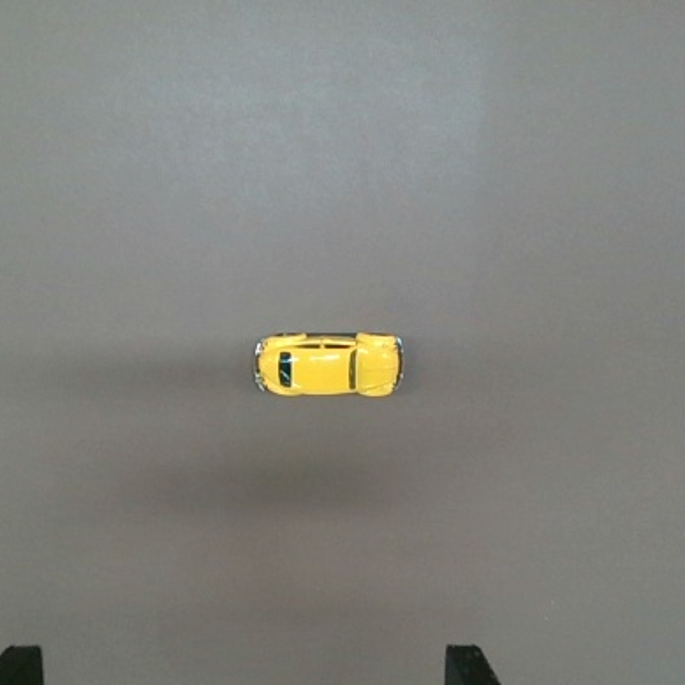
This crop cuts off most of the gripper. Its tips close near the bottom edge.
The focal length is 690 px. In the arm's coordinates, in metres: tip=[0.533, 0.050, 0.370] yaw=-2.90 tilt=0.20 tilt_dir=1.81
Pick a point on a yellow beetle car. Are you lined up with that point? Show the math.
Yellow beetle car: at (296, 363)
Where the gripper would land: (274, 349)
Offset right in the image ≈ 0.016 m
Offset up in the image ≈ -0.009 m
Image right, in the arm's axes = (cos(yaw), sin(yaw)) = (cos(-2.90), sin(-2.90)) = (-0.971, -0.239)
Image up, in the arm's axes = (-sin(yaw), cos(yaw)) = (0.239, -0.971)
Move = offset right * image right + offset up * image up = 0.016 * (-0.971, -0.239) + (-0.009) * (0.239, -0.971) = (-0.018, 0.005) m
Target = tip + move = (0.533, 0.050) + (-0.018, 0.005) = (0.515, 0.055) m
Distance to move = sqrt((-0.018)^2 + 0.005^2) = 0.019 m
Lined up (within 0.02 m)? 0.019 < 0.02, so yes
